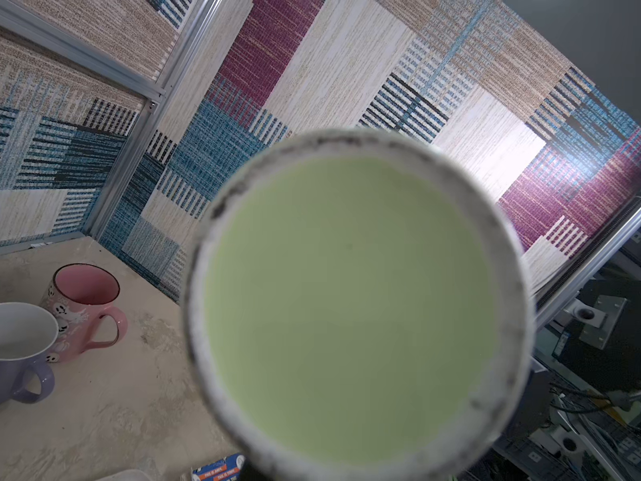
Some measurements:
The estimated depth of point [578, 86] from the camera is 60.1 centimeters.
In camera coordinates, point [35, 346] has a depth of 34.9 centimeters.
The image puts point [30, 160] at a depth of 44.1 centimeters.
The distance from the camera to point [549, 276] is 69.3 centimeters.
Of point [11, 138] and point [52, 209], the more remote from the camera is point [52, 209].
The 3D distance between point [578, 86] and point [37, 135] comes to 105.6 centimeters.
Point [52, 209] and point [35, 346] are 33.4 centimeters apart.
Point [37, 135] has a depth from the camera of 42.8 centimeters.
